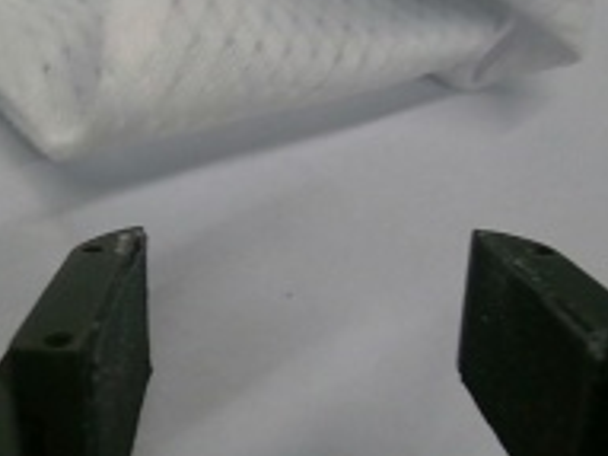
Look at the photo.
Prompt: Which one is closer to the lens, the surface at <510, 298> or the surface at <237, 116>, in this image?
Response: surface at <510, 298>

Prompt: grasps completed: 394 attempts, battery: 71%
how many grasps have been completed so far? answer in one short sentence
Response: 394 grasp attempts have been completed.

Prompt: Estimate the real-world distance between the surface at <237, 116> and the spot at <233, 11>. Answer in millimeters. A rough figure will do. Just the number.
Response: 20

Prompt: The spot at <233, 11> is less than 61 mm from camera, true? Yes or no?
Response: no

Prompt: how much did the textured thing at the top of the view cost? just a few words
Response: can't tell from the photo

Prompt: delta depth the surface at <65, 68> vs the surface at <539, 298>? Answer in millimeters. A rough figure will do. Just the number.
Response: 50

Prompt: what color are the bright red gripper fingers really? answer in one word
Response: black

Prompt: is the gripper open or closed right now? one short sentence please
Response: the gripper is open.

